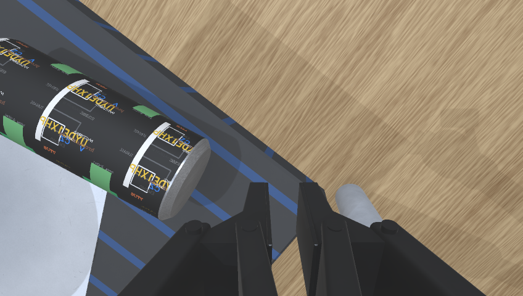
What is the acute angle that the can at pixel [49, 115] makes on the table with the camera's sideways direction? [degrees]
27

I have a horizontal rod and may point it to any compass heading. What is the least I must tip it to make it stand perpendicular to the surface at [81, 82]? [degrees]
17

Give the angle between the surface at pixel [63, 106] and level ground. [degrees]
31

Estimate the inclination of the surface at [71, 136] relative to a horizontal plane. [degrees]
5

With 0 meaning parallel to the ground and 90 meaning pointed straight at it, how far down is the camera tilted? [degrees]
78

